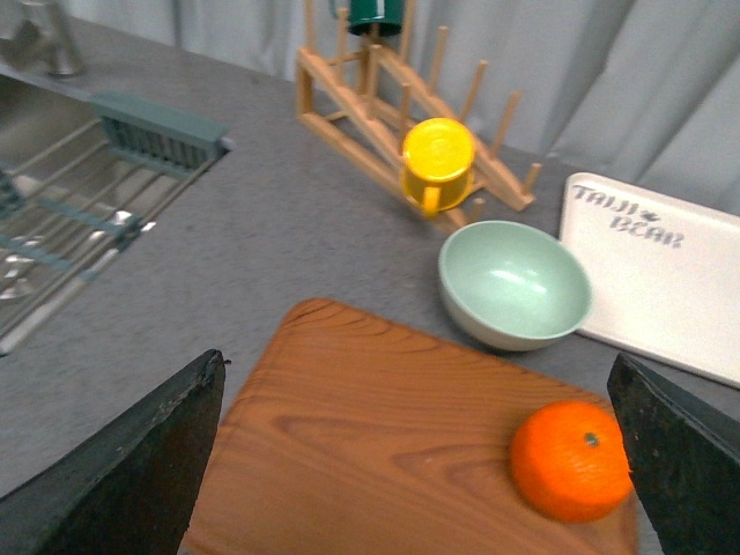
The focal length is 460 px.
Judging by eye, the point at (149, 411) is 78 mm from the camera.
The estimated depth of the sink seen at (57, 220) from the camera is 511 mm.
The point at (143, 414) lies at a distance from the sink seen at (57, 220) of about 543 mm.
A string stretched from the point at (412, 78) to the point at (694, 495) would measure 595 mm.
In this image, the depth of the point at (412, 78) is roughly 590 mm.
The point at (694, 495) lies at roughly 76 mm from the camera.
